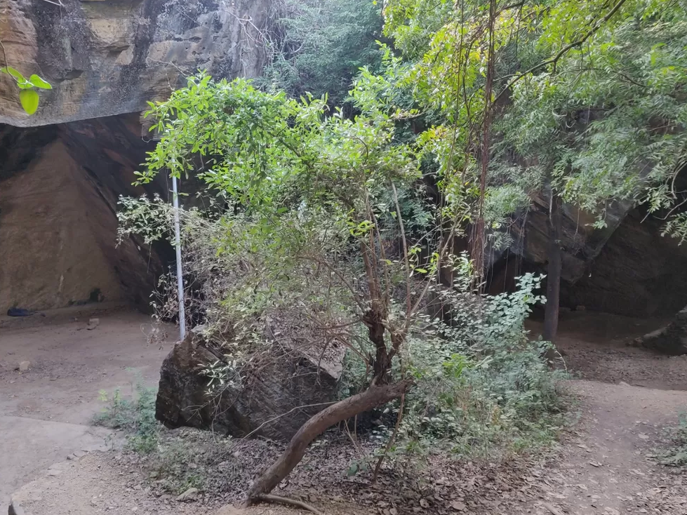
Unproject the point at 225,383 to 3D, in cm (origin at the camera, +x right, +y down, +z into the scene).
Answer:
(-121, 129, 558)

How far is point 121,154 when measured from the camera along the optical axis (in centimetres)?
1260

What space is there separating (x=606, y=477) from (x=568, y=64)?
398cm

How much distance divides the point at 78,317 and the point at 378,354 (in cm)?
1191

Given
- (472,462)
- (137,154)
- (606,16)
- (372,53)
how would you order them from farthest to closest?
(137,154) > (372,53) > (472,462) > (606,16)

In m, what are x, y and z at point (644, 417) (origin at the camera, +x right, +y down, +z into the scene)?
(3.44, 1.84, 6.69)

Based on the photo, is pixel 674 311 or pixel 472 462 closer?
pixel 472 462

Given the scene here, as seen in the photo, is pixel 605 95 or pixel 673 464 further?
pixel 605 95

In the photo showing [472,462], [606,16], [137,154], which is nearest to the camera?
[606,16]

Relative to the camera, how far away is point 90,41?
9.20 metres

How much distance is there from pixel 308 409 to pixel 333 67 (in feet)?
24.2

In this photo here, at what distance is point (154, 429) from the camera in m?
6.74

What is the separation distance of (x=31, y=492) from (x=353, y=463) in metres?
3.21

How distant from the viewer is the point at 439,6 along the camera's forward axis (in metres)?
5.64

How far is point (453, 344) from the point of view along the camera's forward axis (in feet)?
17.9

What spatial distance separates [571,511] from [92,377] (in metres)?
8.33

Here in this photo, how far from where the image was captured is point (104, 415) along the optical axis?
7677mm

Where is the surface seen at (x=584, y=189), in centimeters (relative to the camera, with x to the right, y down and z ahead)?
(305, -86, 742)

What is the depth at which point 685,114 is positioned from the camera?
19.5 feet

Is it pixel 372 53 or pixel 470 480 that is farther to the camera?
pixel 372 53

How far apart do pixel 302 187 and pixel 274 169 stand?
0.86ft

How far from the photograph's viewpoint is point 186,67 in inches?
412

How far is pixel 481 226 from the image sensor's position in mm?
3498
